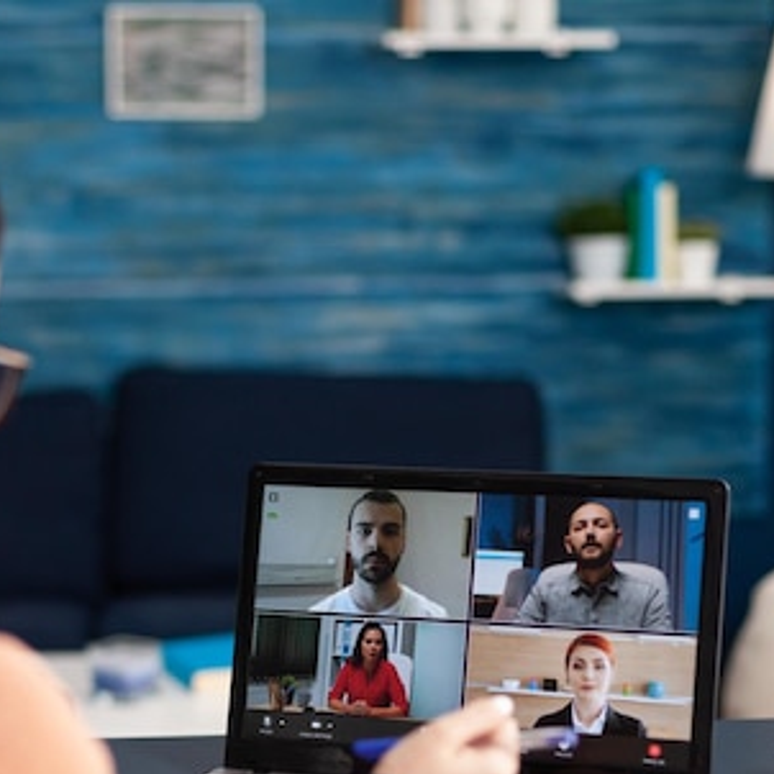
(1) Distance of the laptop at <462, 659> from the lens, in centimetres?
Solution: 245.3
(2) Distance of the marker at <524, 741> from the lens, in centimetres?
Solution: 243.4
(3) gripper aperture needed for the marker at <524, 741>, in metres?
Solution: 0.013
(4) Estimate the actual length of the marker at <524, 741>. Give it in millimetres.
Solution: 158
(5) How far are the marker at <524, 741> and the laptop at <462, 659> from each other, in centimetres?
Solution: 7.4
